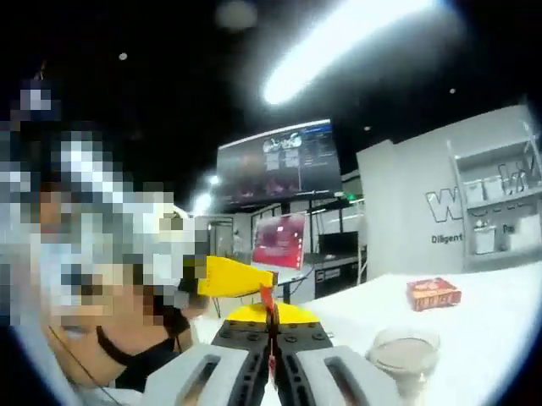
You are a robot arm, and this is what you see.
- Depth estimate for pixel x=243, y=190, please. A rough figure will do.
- 0.81 m.
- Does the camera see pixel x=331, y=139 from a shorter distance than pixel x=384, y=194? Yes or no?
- Yes.
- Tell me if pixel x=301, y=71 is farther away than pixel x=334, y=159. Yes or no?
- Yes.
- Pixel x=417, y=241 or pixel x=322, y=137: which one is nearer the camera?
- Pixel x=322, y=137.
